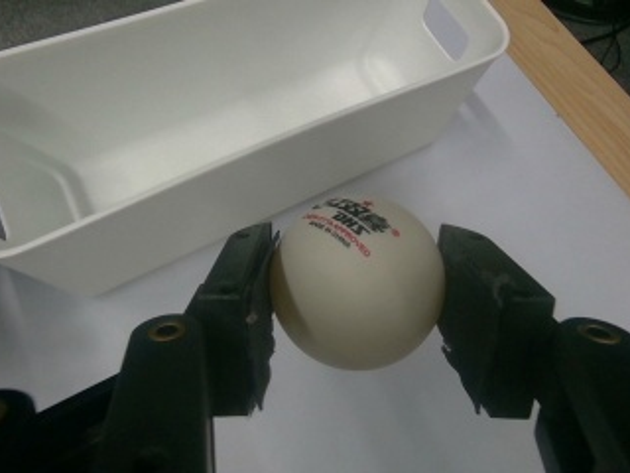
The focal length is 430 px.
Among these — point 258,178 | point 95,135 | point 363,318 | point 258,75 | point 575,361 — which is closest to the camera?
point 575,361

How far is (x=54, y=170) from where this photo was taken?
0.858 feet

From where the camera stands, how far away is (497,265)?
0.270 feet

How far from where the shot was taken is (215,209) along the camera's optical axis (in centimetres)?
21.8

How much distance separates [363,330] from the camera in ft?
0.275

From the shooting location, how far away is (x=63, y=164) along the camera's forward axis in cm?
26.5

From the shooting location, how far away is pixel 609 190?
1.028 ft

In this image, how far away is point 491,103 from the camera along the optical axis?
1.082 feet

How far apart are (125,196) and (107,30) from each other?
0.339ft

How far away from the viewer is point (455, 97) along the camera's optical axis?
247mm

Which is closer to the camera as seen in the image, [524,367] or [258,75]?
[524,367]

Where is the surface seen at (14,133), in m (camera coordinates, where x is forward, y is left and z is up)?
(0.227, 0.161, 0.055)

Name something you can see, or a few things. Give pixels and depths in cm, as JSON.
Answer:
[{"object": "ping-pong ball", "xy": [359, 286], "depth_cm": 8.3}]

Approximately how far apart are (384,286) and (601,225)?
289 millimetres

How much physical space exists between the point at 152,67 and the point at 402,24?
0.168 metres

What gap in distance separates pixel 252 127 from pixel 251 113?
11mm

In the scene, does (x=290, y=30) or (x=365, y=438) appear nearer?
(x=365, y=438)

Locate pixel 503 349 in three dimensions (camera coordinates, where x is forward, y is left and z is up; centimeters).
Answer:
(7.4, -3.2, -1.9)
